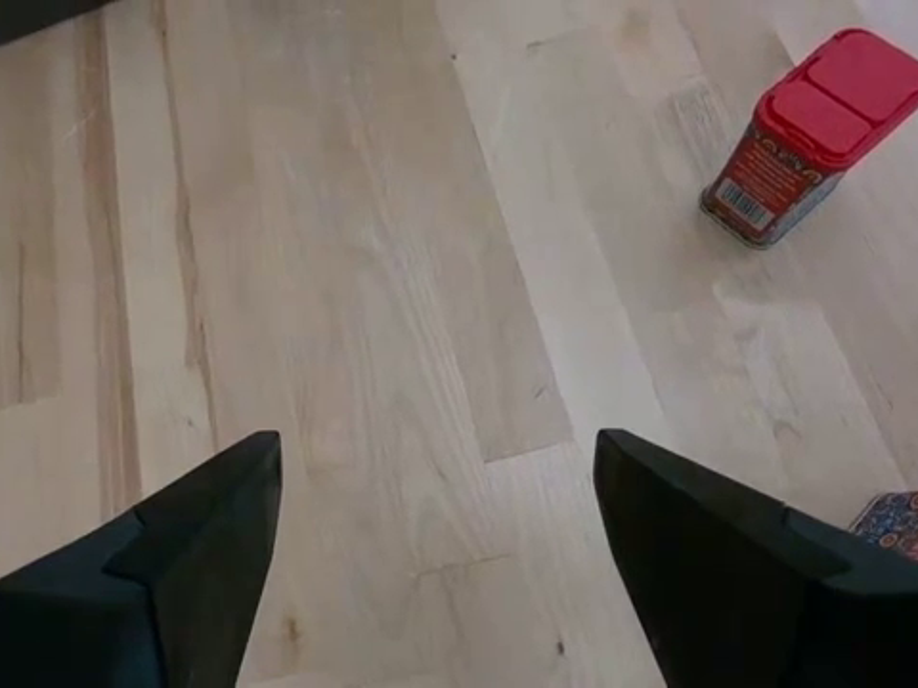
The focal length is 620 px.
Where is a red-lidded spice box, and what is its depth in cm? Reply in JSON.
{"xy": [846, 96], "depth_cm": 26.2}
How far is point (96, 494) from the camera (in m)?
0.347
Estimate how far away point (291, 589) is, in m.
0.315
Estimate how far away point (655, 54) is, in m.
0.375
